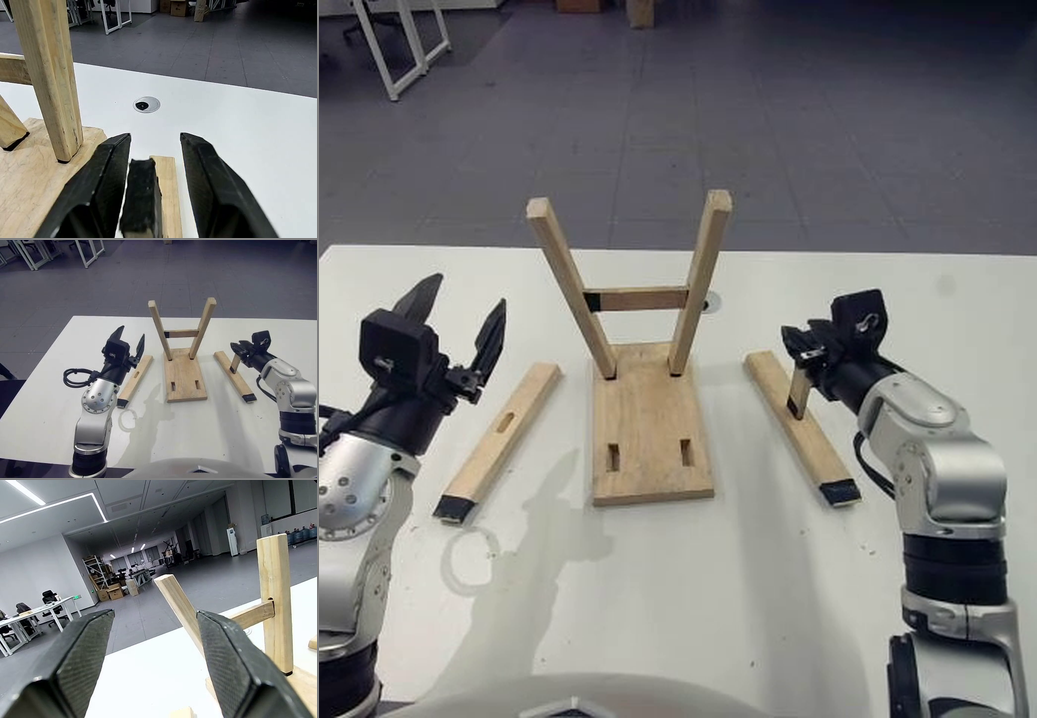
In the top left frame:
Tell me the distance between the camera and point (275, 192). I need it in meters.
0.222 m.
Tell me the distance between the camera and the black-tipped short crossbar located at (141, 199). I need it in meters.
0.060 m.
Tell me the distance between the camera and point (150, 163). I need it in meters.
0.071 m.
